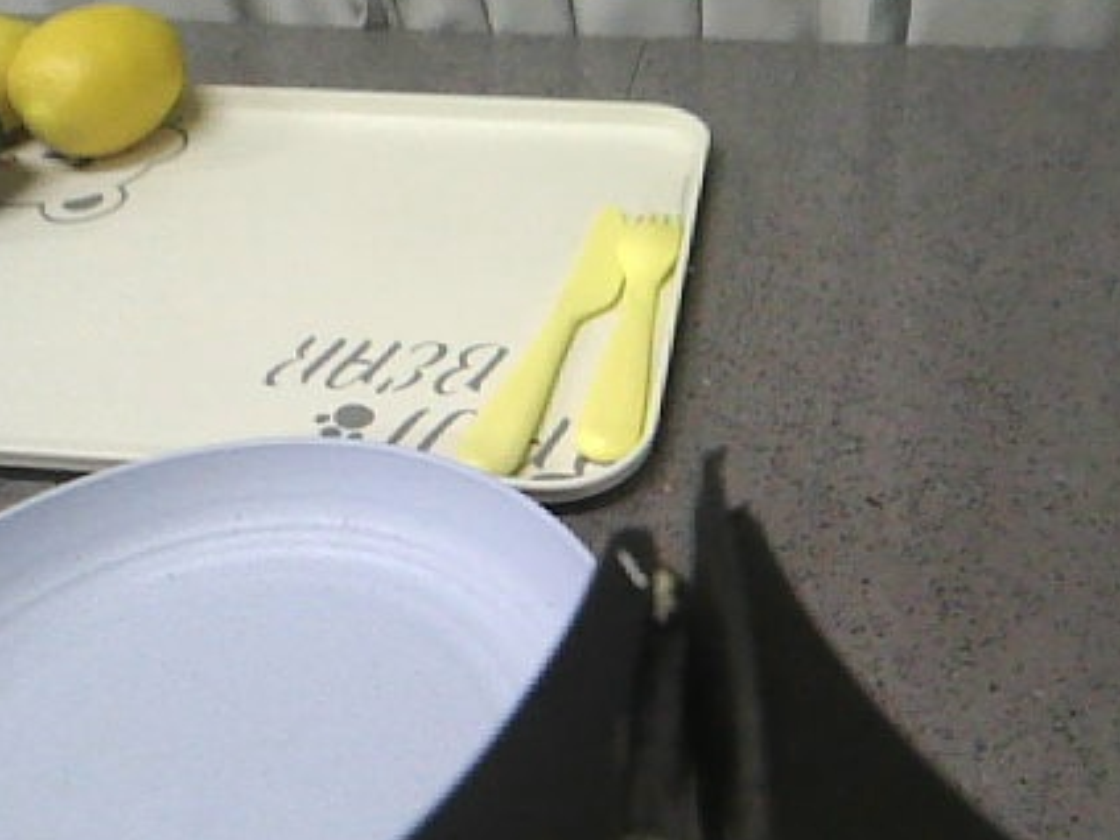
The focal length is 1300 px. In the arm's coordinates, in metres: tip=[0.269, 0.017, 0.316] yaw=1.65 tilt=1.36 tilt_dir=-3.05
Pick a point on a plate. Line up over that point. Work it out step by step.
Plate: at (159, 701)
Going straight down, the gripper lands: below the image
Offset right in the image ≈ -0.152 m
Offset up in the image ≈ 0.158 m
Image right, in the arm's axes = (cos(yaw), sin(yaw)) = (cos(1.65), sin(1.65)) = (-0.079, 0.997)
Image up, in the arm's axes = (-sin(yaw), cos(yaw)) = (-0.997, -0.079)
Move = offset right * image right + offset up * image up = -0.152 * (-0.079, 0.997) + 0.158 * (-0.997, -0.079) = (-0.146, -0.164) m
Goal = tip + move = (0.269, 0.017) + (-0.146, -0.164) = (0.123, -0.147) m
Length of the move = sqrt((-0.146)^2 + (-0.164)^2) = 0.220 m
Already lined up (within 0.02 m)? 0.220 >= 0.02, so no
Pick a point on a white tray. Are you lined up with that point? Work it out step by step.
White tray: at (307, 260)
Going straight down, the gripper lands: below the image
Offset right in the image ≈ -0.160 m
Offset up in the image ≈ 0.372 m
Image right, in the arm's axes = (cos(yaw), sin(yaw)) = (cos(1.65), sin(1.65)) = (-0.079, 0.997)
Image up, in the arm's axes = (-sin(yaw), cos(yaw)) = (-0.997, -0.079)
Move = offset right * image right + offset up * image up = -0.160 * (-0.079, 0.997) + 0.372 * (-0.997, -0.079) = (-0.358, -0.189) m
Goal = tip + move = (0.269, 0.017) + (-0.358, -0.189) = (-0.089, -0.172) m
Length of the move = sqrt((-0.358)^2 + (-0.189)^2) = 0.405 m
Lined up (within 0.02 m)? 0.405 >= 0.02, so no
